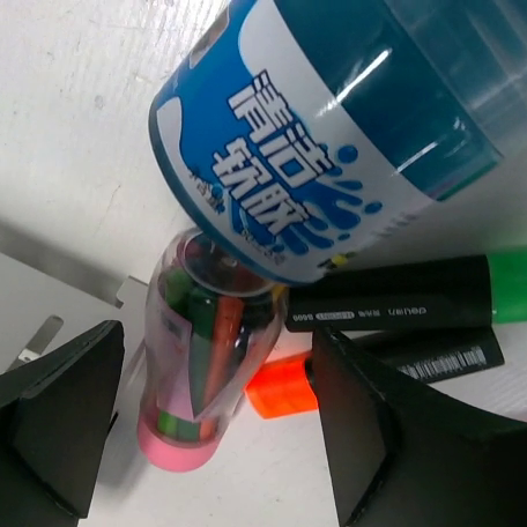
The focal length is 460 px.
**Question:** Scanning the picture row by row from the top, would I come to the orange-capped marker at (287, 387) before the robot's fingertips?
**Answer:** No

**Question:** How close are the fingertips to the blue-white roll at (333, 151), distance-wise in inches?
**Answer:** 3.3 in

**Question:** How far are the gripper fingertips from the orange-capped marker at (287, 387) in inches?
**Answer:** 2.7 in

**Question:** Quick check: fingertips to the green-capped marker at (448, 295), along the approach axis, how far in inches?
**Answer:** 0.4 in

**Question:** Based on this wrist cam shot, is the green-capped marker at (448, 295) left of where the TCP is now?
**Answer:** No

